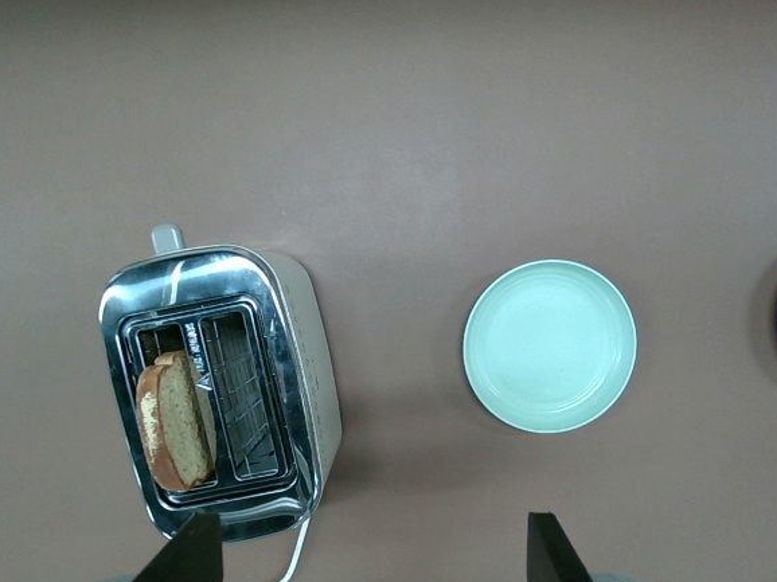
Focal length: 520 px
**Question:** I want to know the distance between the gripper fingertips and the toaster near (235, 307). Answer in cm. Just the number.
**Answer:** 29.3

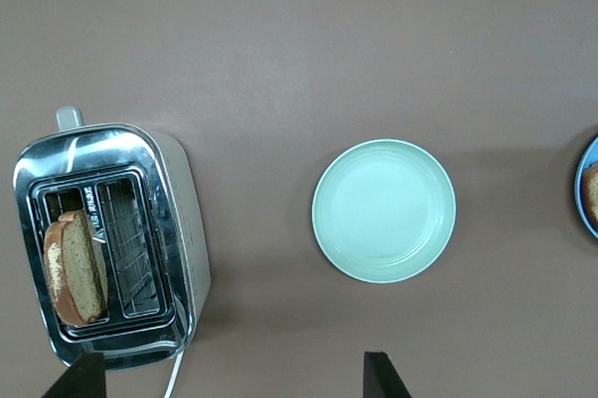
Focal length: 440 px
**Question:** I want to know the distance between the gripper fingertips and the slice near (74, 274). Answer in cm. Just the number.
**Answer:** 28.7

